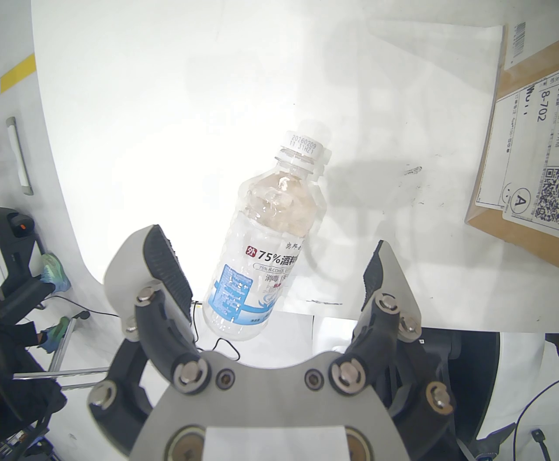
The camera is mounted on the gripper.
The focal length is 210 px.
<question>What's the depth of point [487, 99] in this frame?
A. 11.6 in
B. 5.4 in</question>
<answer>B. 5.4 in</answer>
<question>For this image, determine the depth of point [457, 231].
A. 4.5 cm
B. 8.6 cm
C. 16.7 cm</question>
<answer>C. 16.7 cm</answer>
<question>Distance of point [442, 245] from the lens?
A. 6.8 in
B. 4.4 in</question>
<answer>A. 6.8 in</answer>
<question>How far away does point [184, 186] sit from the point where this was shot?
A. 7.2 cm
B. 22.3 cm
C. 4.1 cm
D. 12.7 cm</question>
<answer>B. 22.3 cm</answer>
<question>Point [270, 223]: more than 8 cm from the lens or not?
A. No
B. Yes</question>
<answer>B. Yes</answer>
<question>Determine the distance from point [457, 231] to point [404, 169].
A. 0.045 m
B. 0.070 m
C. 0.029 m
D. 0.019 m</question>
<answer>B. 0.070 m</answer>
